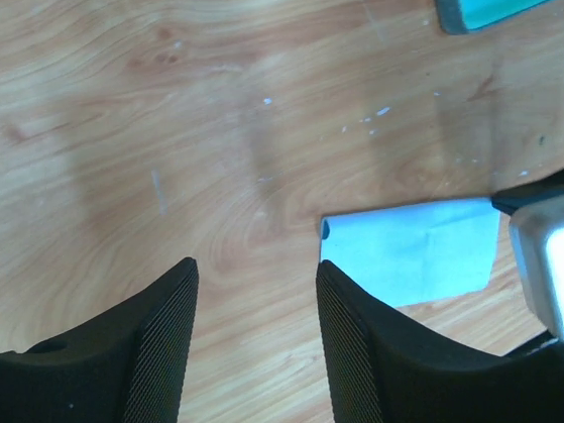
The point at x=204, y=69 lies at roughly 204 millimetres from the camera.
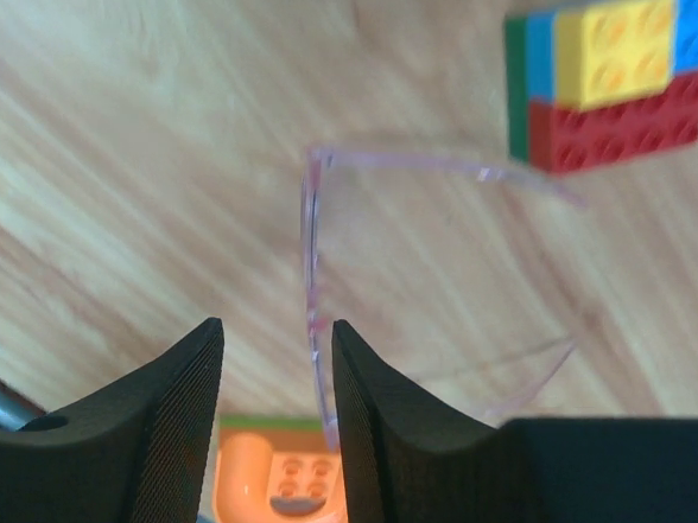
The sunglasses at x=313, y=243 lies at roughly 253 millimetres from the camera.
